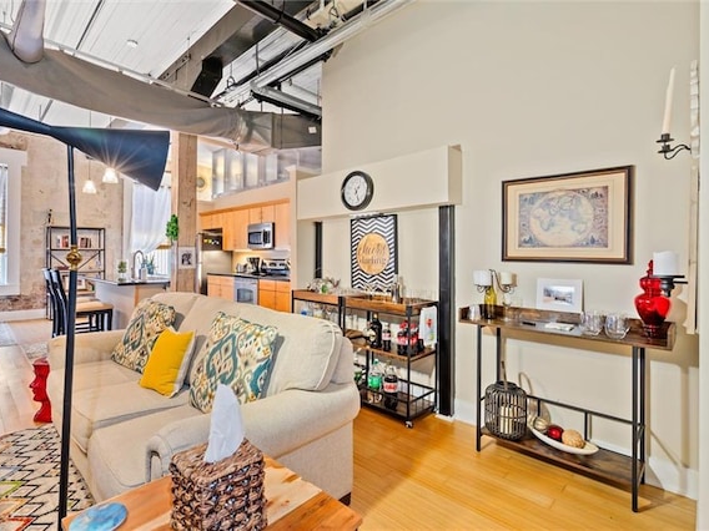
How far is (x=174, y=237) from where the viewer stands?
497 cm

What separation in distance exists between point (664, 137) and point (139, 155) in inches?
96.1

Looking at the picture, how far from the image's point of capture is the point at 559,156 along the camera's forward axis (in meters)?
2.66

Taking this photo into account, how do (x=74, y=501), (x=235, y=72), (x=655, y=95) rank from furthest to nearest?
1. (x=235, y=72)
2. (x=655, y=95)
3. (x=74, y=501)

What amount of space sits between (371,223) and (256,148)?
2.09 meters

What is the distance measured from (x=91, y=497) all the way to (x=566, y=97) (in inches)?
148

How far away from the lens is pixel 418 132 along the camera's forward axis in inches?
135

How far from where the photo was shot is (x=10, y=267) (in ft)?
22.4

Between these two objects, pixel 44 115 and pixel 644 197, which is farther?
pixel 44 115

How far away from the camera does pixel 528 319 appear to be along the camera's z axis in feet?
9.08

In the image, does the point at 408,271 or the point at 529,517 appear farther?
the point at 408,271

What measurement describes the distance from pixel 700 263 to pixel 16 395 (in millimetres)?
4800

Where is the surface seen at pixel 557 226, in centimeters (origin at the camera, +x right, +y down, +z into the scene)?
(139, -27, 268)

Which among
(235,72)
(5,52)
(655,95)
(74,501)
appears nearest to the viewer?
(74,501)

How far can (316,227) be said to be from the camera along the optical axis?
4435 millimetres

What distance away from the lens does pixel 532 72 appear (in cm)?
277

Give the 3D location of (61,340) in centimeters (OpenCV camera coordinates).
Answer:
(-218, 56, 276)

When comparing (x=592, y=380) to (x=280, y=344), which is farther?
(x=592, y=380)

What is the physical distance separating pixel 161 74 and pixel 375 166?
315cm

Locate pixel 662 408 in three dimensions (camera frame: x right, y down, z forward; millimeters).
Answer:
(1808, 842, 2314)

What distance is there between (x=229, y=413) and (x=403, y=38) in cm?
364

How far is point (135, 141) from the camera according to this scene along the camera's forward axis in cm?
139

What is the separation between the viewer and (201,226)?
694 cm
